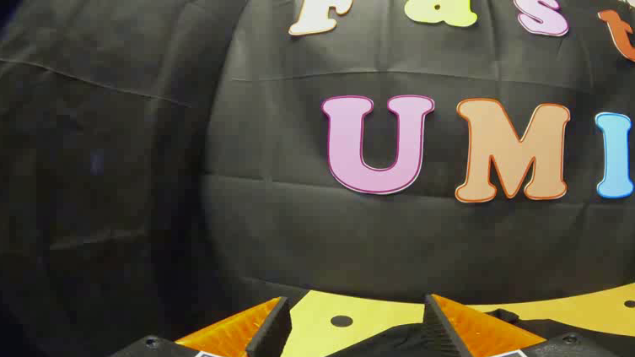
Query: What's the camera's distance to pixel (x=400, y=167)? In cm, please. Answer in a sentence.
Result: Pixel (x=400, y=167) has a depth from the camera of 64.2 centimetres.
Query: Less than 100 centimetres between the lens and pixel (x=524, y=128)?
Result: Yes.
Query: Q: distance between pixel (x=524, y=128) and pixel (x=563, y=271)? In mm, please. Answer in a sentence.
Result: The actual distance between pixel (x=524, y=128) and pixel (x=563, y=271) is close to 471 millimetres.
